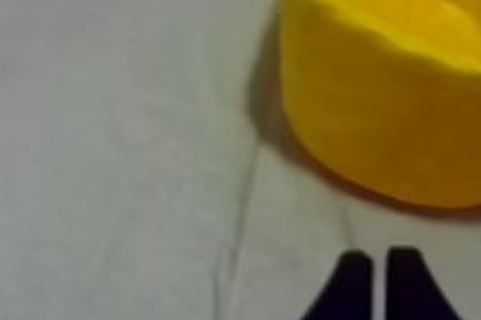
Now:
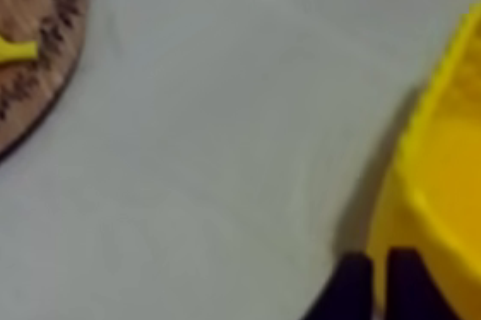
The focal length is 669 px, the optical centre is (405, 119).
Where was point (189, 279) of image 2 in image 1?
[100, 175]
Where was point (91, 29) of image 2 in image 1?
out of view
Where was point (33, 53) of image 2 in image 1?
out of view
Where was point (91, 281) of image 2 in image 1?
out of view
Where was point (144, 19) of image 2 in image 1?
out of view
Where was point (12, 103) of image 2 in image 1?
out of view
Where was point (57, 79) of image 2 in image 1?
out of view
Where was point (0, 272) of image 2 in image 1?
out of view
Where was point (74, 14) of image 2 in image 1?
out of view
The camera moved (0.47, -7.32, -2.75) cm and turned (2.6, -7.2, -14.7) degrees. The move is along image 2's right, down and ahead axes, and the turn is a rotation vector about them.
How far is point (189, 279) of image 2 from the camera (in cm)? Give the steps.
In image 1: (100, 175)
Lens distortion: too large to triangulate
Depth ≈ 31.3 cm
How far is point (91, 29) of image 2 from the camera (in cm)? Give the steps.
In image 1: out of view, so can't triangulate
Depth ≈ 37.5 cm
